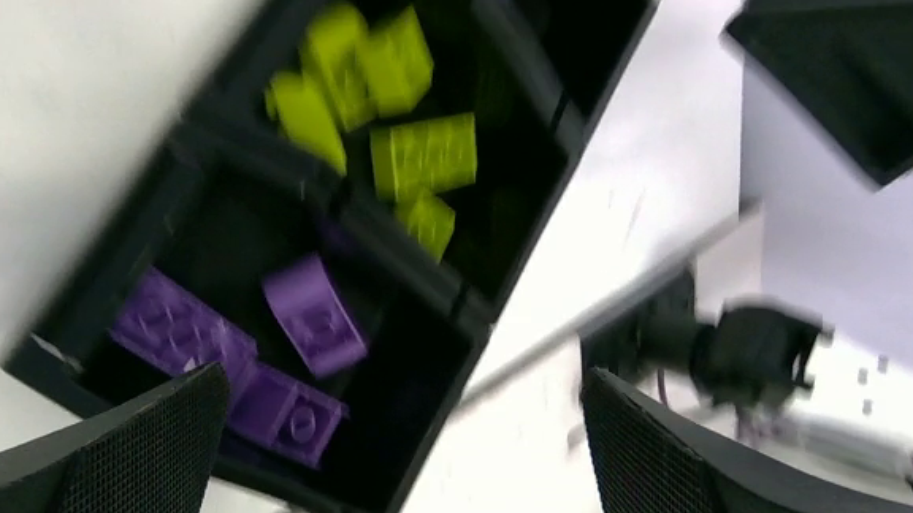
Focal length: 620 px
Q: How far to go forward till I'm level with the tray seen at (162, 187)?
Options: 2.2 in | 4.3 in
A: 4.3 in
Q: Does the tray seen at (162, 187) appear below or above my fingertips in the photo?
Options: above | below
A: above
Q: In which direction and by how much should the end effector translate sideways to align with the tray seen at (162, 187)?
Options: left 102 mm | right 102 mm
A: left 102 mm
